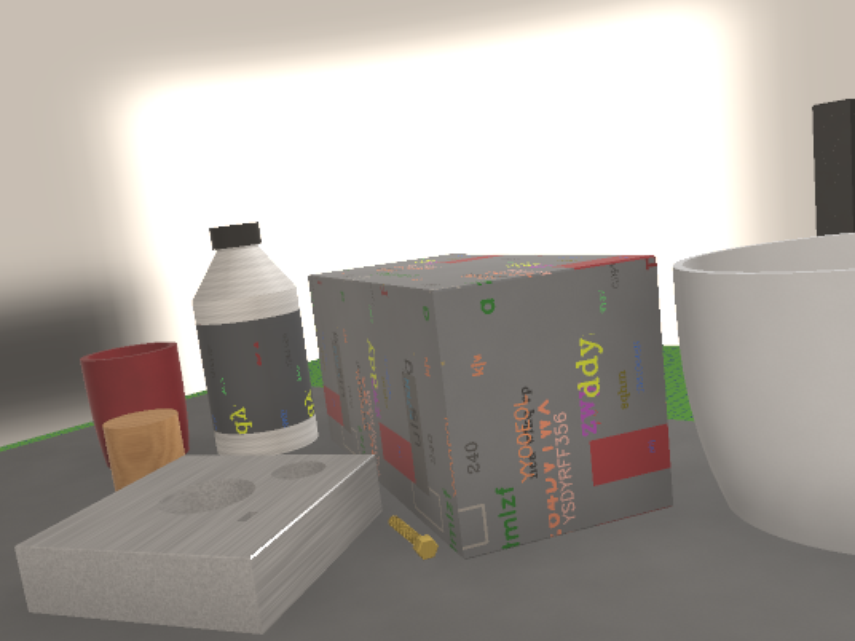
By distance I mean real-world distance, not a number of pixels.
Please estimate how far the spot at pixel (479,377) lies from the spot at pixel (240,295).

20.9 cm

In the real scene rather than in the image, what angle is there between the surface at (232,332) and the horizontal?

90 deg

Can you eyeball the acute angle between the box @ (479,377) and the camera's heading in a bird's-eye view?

20 deg

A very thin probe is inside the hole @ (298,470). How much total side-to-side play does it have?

2.4 cm

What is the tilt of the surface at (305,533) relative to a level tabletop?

90 deg

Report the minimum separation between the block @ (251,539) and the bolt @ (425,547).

1.2 cm

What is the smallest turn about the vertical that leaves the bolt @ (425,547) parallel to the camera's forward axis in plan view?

23 deg

